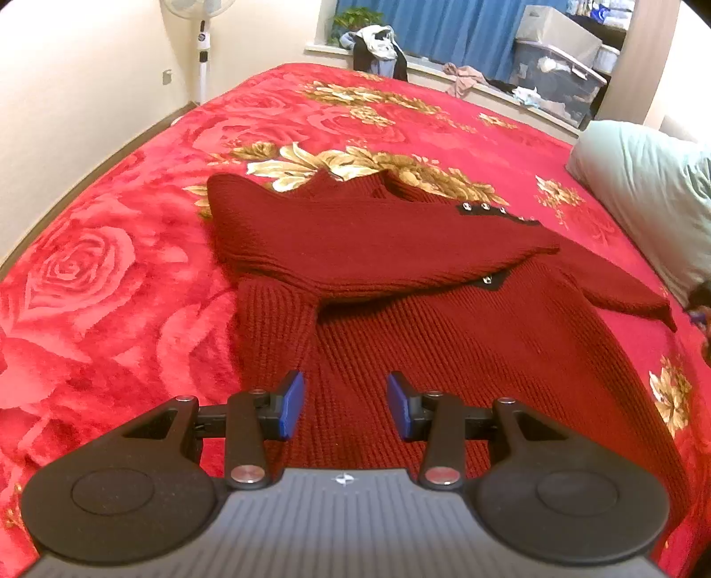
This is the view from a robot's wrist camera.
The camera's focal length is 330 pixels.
Seen from the camera, the spot at pixel (233, 52) lies at a depth of 1457 mm.
Comparing the spot at pixel (266, 198) with the spot at pixel (268, 361), the nearer to the camera is the spot at pixel (268, 361).
Given the spot at pixel (74, 411) and the spot at pixel (593, 270), the farther one from the lens is the spot at pixel (593, 270).
Looking at the spot at pixel (543, 63) and the spot at pixel (113, 253), the one further back is the spot at pixel (543, 63).
